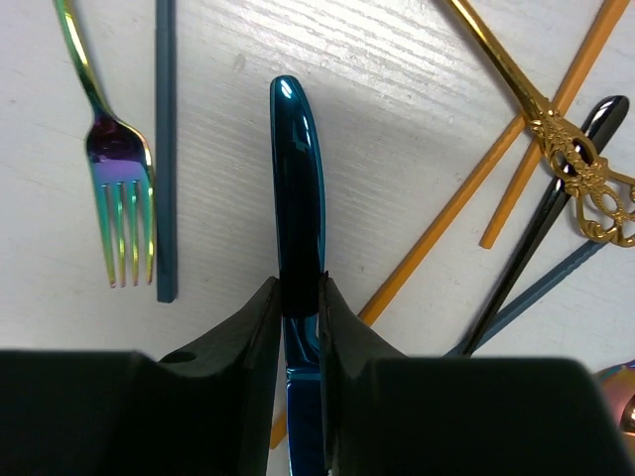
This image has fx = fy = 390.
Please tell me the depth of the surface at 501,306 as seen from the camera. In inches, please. Roughly 6.6 in
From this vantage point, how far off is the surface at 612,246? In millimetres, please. Roughly 157 mm
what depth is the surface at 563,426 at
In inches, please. Roughly 1.2 in
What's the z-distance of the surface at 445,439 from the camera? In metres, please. Roughly 0.030 m
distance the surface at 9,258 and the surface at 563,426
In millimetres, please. Roughly 200 mm
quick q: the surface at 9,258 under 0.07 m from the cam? Nope
